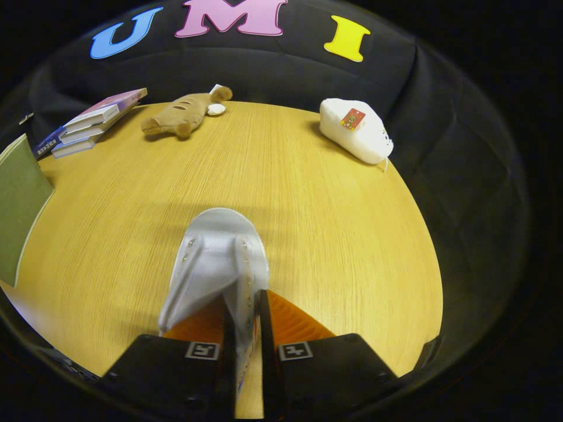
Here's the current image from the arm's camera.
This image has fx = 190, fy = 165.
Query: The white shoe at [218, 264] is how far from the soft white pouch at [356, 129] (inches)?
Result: 14.0
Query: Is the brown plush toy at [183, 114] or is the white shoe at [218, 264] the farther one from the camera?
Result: brown plush toy
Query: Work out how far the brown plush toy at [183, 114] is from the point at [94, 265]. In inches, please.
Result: 13.5
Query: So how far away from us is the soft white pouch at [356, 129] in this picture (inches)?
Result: 12.8
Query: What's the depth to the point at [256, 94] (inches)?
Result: 21.7
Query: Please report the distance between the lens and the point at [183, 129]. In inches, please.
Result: 12.1
